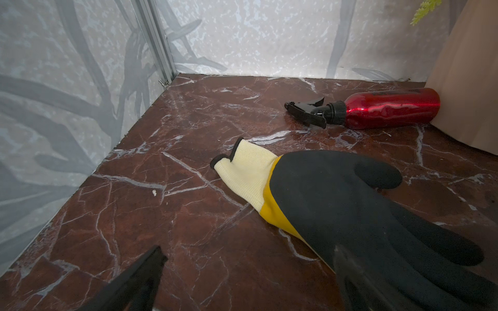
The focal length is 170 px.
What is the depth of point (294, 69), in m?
0.40
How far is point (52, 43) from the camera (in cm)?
22.9
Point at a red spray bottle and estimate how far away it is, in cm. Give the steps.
Location: (400, 107)
Endpoints: (361, 93), (364, 128)
Span in pixels = sqrt((364 - 361)**2 + (128 - 93)**2) = 35 px
Physical span ~ 4.7 cm
Depth = focal length * physical span / span in pixels = 170 * 4.7 / 35 = 22.8 cm
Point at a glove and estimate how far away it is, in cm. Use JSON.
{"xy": [400, 257], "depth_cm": 13.0}
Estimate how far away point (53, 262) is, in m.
0.16
